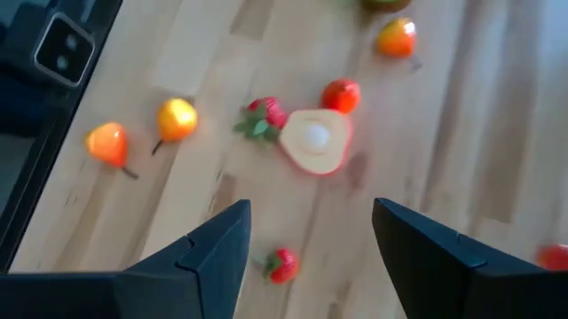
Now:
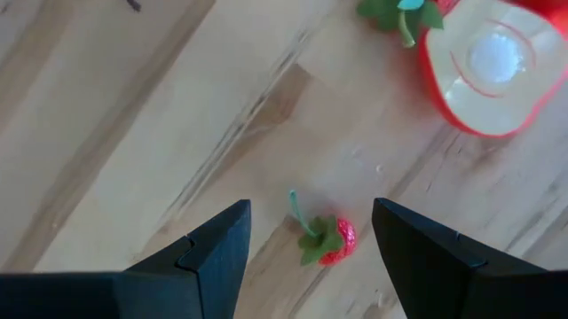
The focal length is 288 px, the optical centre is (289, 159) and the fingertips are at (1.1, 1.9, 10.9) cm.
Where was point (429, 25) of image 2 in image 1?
[278, 134]
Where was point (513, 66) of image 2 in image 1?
[326, 136]
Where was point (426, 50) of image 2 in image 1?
[281, 145]
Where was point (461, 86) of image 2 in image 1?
[305, 155]
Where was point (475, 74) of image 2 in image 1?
[309, 147]
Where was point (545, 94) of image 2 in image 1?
[347, 142]
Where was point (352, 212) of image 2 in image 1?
[290, 242]
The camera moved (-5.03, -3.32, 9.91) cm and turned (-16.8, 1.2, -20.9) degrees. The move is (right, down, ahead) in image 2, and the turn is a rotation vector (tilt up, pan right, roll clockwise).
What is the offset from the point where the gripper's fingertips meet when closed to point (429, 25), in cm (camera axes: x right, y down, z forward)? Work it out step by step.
Same point in image 1: (278, 134)
Lens distortion: small
Corrected for the turn = (278, 134) rotated by (16.8, -1.2, 20.9) degrees = (297, 42)
Parallax in x = 297 - 429 = -132 px
Pixels from centre = 297 - 289 = 8 px
Depth = (focal length · move right - pixels from centre · move ahead) / parallax = (288 · (-5.03) - 8 · 9.91) / (-132) = (-1448.64 - 79.28) / (-132) = -1527.92 / (-132) = 11.6 cm
Right of the camera = (x - centre x) · depth / focal length = (429 - 289) · 11.6 / 288 = 5.6 cm
Down from the camera = (y - centre y) · depth / focal length = (25 - 159) · 11.6 / 288 = -5.4 cm
Offset = (right, down, depth) - fingertips = (5.6, -5.4, 11.6) - (1.1, 1.9, 10.9) = (4.5, -7.3, 0.7) cm
Between the fingers? no
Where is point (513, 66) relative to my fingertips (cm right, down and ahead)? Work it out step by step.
Same point in image 1: (326, 136)
Lens distortion: small
Corrected for the turn = (326, 136) rotated by (16.8, -1.2, 20.9) degrees = (344, 64)
Parallax in x = 344 - 513 = -169 px
Pixels from centre = 344 - 289 = 55 px
Depth = (focal length · move right - pixels from centre · move ahead) / parallax = (288 · (-5.03) - 55 · 9.91) / (-169) = (-1448.64 - 545.05) / (-169) = -1993.69 / (-169) = 11.8 cm
Right of the camera ≈ 9.3 cm
Down from the camera ≈ -3.9 cm
Offset = (right, down, depth) - fingertips = (9.3, -3.9, 11.8) - (1.1, 1.9, 10.9) = (8.2, -5.8, 0.9) cm
Between the fingers? no
